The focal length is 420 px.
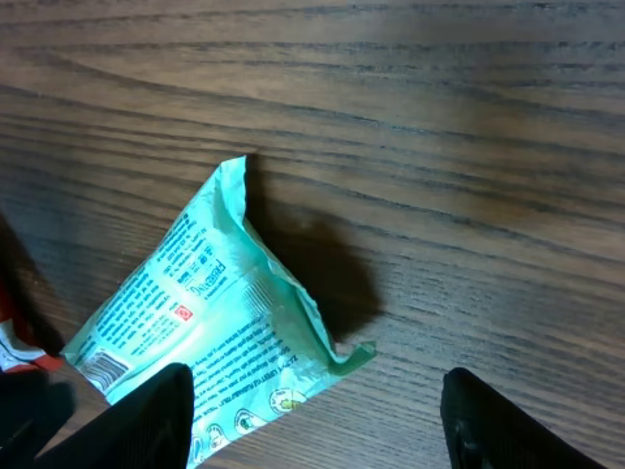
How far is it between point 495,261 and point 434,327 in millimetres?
30

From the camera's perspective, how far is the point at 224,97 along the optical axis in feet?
0.431

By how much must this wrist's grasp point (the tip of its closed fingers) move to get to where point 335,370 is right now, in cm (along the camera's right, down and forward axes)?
(0.5, 0.6, 3.2)

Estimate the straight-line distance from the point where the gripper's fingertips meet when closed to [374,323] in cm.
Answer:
5.3

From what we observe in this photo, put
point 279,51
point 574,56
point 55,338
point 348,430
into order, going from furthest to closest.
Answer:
point 55,338 > point 348,430 > point 279,51 > point 574,56

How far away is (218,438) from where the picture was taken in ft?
0.486

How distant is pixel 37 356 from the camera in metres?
0.196

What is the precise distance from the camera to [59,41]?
0.142m

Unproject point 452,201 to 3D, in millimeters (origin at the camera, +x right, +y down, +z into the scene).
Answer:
(41, -10, 121)

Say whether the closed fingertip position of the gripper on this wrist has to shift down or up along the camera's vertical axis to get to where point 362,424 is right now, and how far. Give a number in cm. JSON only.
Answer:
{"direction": "down", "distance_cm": 3.9}

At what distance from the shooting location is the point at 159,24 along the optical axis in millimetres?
129

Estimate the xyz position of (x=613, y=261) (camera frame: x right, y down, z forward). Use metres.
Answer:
(0.083, 0.007, 0.113)

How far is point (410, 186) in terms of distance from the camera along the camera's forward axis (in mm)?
123

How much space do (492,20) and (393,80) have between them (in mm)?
27

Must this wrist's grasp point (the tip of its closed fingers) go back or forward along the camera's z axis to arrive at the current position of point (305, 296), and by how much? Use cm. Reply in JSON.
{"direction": "forward", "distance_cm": 3.3}

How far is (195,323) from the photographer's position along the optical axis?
0.465 ft

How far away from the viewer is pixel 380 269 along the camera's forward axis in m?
0.136

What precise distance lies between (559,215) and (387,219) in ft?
0.155

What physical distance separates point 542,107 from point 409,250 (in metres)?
0.053

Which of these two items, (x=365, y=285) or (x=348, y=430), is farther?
(x=348, y=430)

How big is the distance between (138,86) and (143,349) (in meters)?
0.092

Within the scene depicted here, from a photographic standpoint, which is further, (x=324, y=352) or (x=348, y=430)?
(x=348, y=430)

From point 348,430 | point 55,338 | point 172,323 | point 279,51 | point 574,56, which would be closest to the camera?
point 574,56

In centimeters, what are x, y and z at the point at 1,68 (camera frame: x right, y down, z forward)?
(-11.2, -6.0, 15.4)

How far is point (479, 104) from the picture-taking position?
11.0cm

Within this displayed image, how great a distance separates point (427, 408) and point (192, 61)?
0.463 feet

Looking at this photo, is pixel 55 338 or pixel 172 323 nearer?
pixel 172 323
